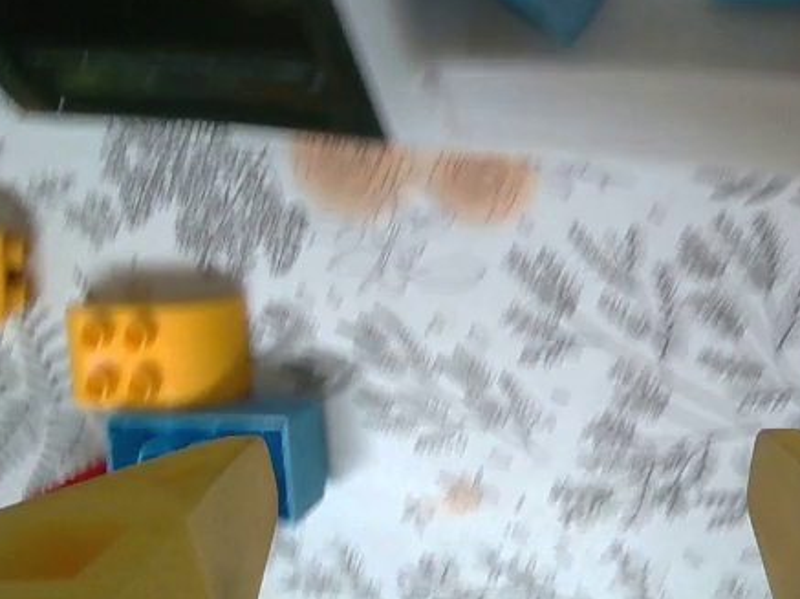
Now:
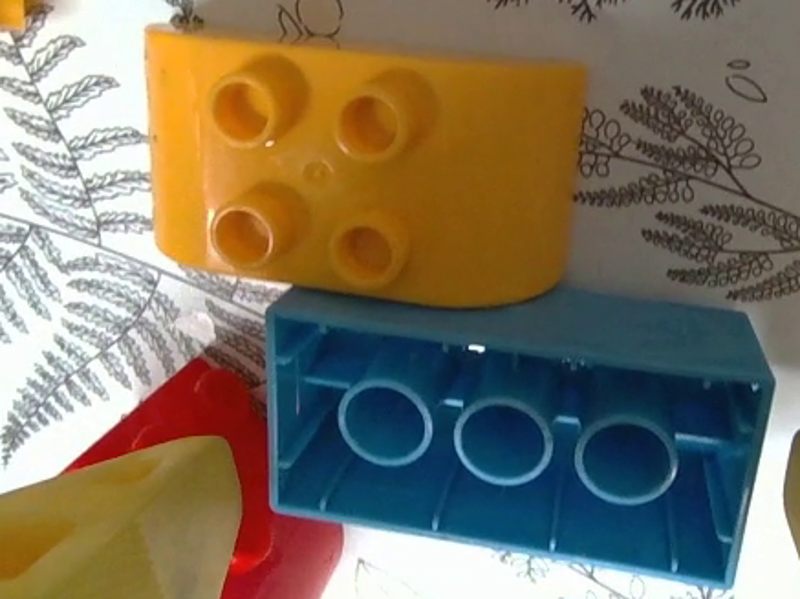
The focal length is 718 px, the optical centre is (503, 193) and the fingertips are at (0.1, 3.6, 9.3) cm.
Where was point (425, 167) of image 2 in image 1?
[156, 350]
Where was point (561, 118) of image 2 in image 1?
[218, 323]
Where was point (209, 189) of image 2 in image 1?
[83, 371]
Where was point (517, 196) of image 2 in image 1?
[199, 357]
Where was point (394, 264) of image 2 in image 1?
[149, 391]
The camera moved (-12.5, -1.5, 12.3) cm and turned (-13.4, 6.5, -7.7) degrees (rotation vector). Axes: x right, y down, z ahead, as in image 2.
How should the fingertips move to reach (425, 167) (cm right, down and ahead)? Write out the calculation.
Match in image 1: (156, 350)
Lens distortion: small
Corrected for the turn = (156, 350) rotated by (13.4, -6.5, 7.7) degrees = (48, 129)
Shift in x = 48 - 425 = -377 px
Pixels from centre = 48 - 503 = -455 px
Depth = (focal length * move right - pixels from centre * move ahead) / shift = (718 * (-12.5) - (-455) * 12.3) / (-377) = (-8975 - (-5596.5)) / (-377) = -3378.5 / (-377) = 9.0 cm
Right of the camera = (x - centre x) * depth / focal length = (425 - 503) * 9.0 / 718 = -1.0 cm
Down from the camera = (y - centre y) * depth / focal length = (167 - 193) * 9.0 / 718 = -0.3 cm
From the fingertips = (right, down, depth) - fingertips = (-1.0, -0.3, 9.0) - (0.1, 3.6, 9.3) = (-1.1, -3.9, -0.3) cm
Is that point where the fingertips would close? no
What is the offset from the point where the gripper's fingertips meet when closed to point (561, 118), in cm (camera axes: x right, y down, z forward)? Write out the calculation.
Match in image 1: (218, 323)
Lens distortion: small
Corrected for the turn = (218, 323) rotated by (13.4, -6.5, 7.7) degrees = (117, 110)
Shift in x = 117 - 561 = -444 px
Pixels from centre = 117 - 503 = -386 px
Depth = (focal length * move right - pixels from centre * move ahead) / shift = (718 * (-12.5) - (-386) * 12.3) / (-444) = (-8975 - (-4747.8)) / (-444) = -4227.2 / (-444) = 9.5 cm
Right of the camera = (x - centre x) * depth / focal length = (561 - 503) * 9.5 / 718 = 0.8 cm
Down from the camera = (y - centre y) * depth / focal length = (118 - 193) * 9.5 / 718 = -1.0 cm
From the fingertips = (right, down, depth) - fingertips = (0.8, -1.0, 9.5) - (0.1, 3.6, 9.3) = (0.7, -4.6, 0.2) cm
Is that point where the fingertips would close? no
